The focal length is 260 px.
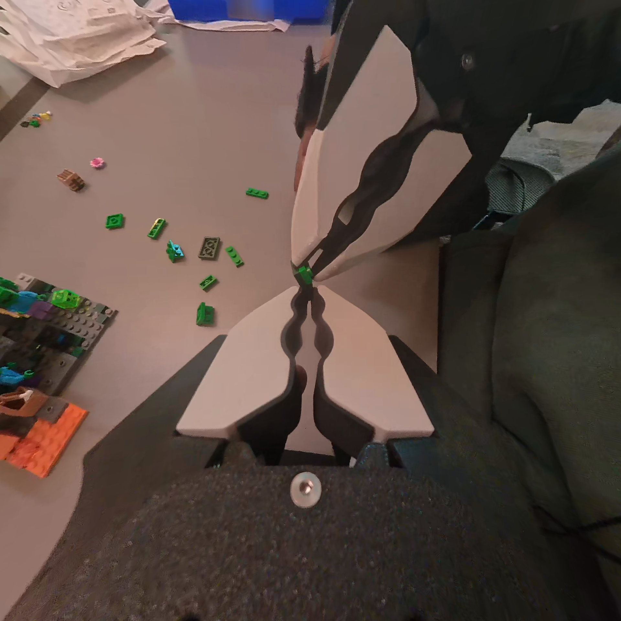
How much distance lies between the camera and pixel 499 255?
0.651 ft

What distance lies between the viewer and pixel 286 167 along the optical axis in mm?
301

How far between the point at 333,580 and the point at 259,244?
9.92 inches

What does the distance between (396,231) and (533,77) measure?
0.083 metres

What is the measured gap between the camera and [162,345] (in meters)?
0.226

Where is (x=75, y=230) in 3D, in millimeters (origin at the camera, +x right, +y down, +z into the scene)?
(-254, -87, 282)

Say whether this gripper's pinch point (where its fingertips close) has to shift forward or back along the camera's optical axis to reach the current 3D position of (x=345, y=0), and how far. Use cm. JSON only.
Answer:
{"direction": "back", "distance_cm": 2.5}

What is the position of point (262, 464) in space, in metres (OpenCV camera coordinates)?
(-0.032, 0.104, 0.175)

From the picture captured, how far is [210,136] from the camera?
0.329 metres

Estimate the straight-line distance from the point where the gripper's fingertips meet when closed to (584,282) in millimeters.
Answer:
154

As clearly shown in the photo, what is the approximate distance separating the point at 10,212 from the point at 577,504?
0.534 meters

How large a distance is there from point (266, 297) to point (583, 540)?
232 millimetres

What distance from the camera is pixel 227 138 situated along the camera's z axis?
32.5 centimetres

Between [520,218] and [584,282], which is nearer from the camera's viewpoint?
[584,282]

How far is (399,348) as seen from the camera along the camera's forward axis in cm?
8.9

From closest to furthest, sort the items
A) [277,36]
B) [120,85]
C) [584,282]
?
[584,282]
[120,85]
[277,36]

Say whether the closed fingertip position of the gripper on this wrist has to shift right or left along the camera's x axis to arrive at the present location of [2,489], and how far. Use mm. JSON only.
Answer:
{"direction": "left", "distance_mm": 222}

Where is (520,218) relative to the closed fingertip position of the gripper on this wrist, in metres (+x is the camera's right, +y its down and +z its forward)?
(0.171, -0.065, 0.067)

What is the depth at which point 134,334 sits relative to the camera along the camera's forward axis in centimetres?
23.1

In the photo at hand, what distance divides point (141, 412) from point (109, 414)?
0.190 metres

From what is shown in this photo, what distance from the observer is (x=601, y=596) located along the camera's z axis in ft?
0.388

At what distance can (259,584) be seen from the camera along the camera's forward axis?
0.038 m

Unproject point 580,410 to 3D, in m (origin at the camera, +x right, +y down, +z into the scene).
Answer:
(0.127, 0.047, 0.123)

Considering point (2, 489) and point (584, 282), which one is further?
point (2, 489)

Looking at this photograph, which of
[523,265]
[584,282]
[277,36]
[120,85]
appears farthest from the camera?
[277,36]

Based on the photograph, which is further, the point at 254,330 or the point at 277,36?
the point at 277,36

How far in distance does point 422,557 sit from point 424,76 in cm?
15.4
